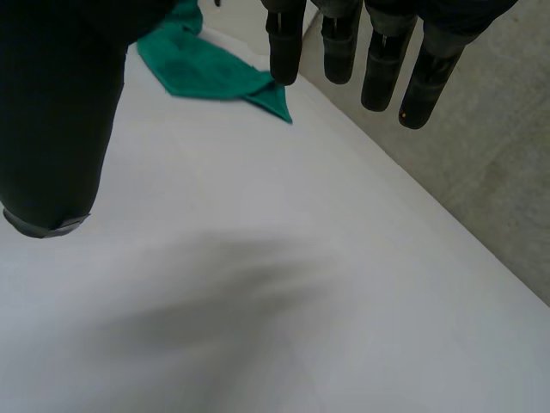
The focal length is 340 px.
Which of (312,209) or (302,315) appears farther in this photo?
(312,209)

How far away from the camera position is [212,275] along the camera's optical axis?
23.2cm

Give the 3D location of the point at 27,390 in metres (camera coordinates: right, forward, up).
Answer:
(-0.101, 0.138, -0.077)

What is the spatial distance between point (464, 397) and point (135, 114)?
0.39 m

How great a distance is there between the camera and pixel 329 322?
256 mm

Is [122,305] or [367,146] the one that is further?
[367,146]

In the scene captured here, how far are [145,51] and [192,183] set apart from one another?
256mm

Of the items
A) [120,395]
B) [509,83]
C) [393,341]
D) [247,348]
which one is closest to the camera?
[120,395]

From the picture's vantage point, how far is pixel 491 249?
609mm

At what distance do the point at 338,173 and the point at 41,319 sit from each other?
40.3 cm

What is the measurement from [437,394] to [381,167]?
0.45 meters

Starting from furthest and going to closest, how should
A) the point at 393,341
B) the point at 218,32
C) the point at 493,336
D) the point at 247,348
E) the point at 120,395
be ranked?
the point at 218,32 > the point at 493,336 > the point at 393,341 > the point at 247,348 > the point at 120,395

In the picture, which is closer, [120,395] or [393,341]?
[120,395]

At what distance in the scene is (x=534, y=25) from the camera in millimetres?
565

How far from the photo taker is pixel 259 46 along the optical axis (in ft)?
2.83

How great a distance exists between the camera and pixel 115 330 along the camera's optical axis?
17.3 cm

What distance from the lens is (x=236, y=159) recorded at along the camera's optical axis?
36.7 cm

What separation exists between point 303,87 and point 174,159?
595 millimetres

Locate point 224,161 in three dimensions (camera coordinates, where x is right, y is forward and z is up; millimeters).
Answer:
(-49, 352, 44)

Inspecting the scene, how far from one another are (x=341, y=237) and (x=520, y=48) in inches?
20.32

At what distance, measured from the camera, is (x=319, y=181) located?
1.426ft

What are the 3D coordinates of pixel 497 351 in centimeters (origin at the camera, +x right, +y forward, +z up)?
(23.3, 34.7, -15.3)

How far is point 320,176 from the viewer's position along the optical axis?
0.45 meters
